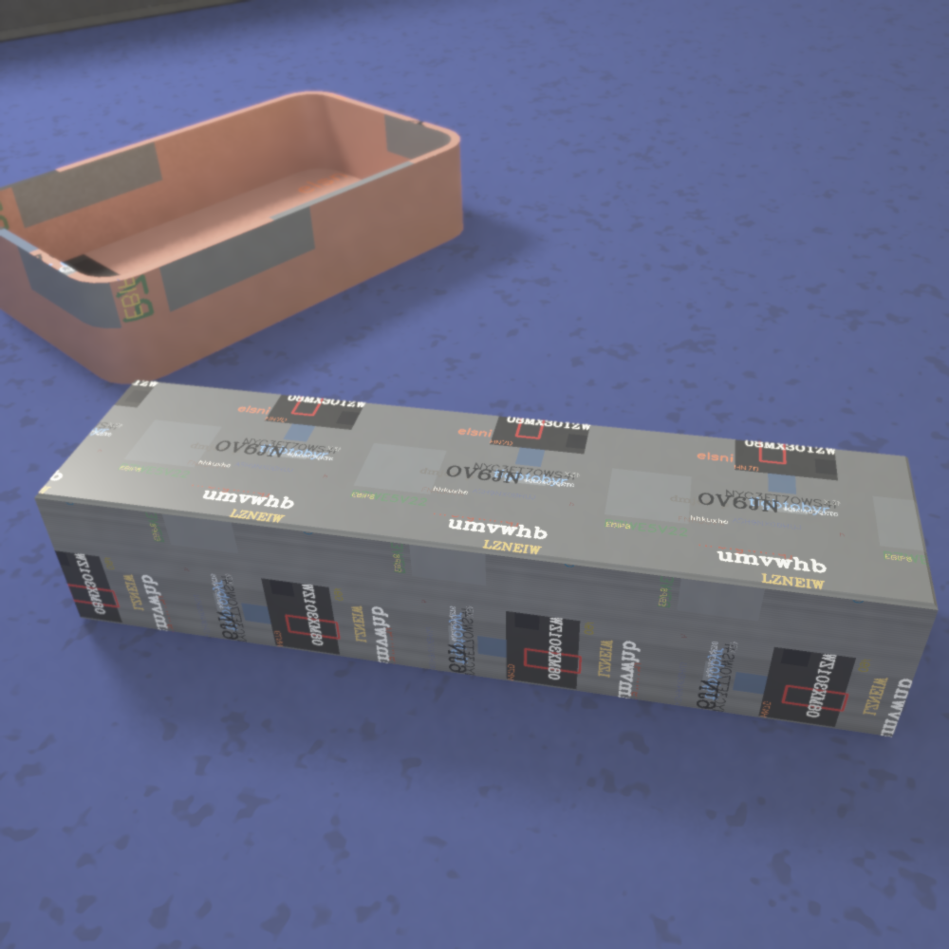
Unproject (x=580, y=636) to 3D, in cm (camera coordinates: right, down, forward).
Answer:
(2.1, 3.2, 20.0)

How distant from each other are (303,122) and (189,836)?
317 mm

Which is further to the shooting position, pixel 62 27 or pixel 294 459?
pixel 62 27

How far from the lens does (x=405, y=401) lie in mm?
297

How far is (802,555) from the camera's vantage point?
187 mm

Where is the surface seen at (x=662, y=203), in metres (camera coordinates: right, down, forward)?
(0.075, -0.108, 0.402)

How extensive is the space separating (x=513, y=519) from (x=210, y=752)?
0.08 metres

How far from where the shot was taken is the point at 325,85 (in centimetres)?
53.2

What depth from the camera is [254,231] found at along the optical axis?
0.31m

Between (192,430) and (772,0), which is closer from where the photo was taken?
(192,430)

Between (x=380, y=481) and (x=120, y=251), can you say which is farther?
(x=120, y=251)

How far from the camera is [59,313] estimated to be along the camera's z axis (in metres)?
0.31

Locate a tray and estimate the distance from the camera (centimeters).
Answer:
(213,200), 40.5 centimeters

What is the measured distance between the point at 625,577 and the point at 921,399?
15.0 cm

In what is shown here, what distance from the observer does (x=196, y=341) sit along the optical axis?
0.32 m

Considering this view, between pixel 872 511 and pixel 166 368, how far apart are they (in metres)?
0.21

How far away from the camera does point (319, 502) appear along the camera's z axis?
0.668 ft

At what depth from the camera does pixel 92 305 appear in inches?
11.53
